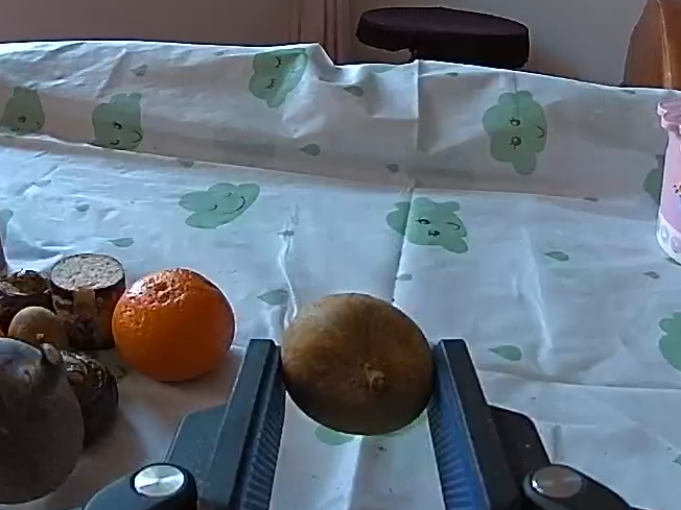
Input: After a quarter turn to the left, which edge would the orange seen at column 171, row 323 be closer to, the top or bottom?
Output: bottom
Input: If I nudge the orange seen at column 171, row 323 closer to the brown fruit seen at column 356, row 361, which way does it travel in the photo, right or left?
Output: right
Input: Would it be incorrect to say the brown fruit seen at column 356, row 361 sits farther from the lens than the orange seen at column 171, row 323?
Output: yes
